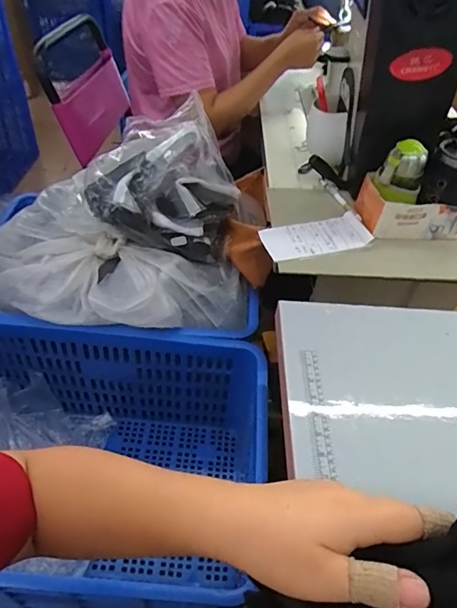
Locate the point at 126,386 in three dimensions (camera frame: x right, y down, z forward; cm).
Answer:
(-21.1, 17.0, 91.1)

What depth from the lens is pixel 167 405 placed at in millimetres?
944

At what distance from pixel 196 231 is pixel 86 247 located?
208 mm

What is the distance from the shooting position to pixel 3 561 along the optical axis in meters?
0.301

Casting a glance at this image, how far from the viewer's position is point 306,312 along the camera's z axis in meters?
0.701

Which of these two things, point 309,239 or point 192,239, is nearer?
point 309,239

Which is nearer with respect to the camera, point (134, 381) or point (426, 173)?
point (426, 173)

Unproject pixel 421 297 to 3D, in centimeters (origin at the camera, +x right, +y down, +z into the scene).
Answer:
(39.3, -1.3, 90.3)

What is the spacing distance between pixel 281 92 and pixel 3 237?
82.6 cm

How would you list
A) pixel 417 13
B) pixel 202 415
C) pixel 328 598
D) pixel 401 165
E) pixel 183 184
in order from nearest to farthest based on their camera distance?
pixel 328 598 → pixel 417 13 → pixel 401 165 → pixel 183 184 → pixel 202 415

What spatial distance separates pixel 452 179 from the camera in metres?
0.729

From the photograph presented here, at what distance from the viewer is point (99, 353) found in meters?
0.824

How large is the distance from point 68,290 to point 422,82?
0.670 meters

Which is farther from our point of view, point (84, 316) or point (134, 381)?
point (134, 381)

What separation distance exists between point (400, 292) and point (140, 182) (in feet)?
1.807

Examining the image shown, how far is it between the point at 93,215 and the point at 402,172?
532 millimetres

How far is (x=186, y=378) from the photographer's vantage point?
0.866 meters

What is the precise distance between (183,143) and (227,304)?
11.59 inches

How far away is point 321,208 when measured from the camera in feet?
2.965

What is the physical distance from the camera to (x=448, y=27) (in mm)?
623

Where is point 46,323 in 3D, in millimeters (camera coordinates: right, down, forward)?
(-322, 35, 780)

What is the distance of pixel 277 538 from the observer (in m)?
0.252

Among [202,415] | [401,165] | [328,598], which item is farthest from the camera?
[202,415]
